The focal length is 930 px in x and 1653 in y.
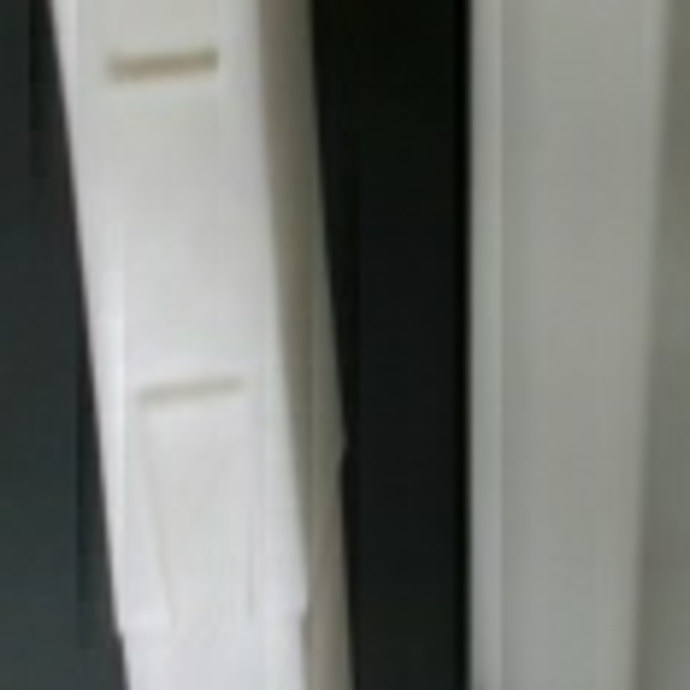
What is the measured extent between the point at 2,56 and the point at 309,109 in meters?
0.042

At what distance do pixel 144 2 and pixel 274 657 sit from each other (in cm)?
4.3

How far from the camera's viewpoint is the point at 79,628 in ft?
0.475

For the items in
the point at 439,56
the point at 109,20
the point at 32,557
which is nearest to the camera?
the point at 109,20

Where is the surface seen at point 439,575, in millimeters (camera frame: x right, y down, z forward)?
(14, 19, 135)

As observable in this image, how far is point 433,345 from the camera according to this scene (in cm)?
12.9

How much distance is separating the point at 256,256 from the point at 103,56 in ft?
0.063

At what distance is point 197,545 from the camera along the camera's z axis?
0.108 meters

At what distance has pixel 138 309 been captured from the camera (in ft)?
0.342

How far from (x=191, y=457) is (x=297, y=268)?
0.017m

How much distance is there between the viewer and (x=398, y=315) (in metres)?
0.129

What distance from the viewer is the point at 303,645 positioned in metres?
0.109

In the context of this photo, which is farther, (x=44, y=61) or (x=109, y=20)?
(x=44, y=61)

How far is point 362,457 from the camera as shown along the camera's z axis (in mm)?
134

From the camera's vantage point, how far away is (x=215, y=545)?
0.108 meters

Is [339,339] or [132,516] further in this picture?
[339,339]

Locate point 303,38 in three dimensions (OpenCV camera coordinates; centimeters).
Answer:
(-0.5, -2.2, 11.8)

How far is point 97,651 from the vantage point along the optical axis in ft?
0.476

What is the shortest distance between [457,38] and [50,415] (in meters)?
0.065

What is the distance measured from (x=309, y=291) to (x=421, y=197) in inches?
0.78

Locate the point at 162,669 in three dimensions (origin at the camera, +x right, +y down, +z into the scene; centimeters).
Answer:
(-2.1, 2.1, 11.1)

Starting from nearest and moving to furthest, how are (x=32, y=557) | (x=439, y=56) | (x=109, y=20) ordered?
(x=109, y=20) → (x=439, y=56) → (x=32, y=557)

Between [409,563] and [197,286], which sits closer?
[197,286]
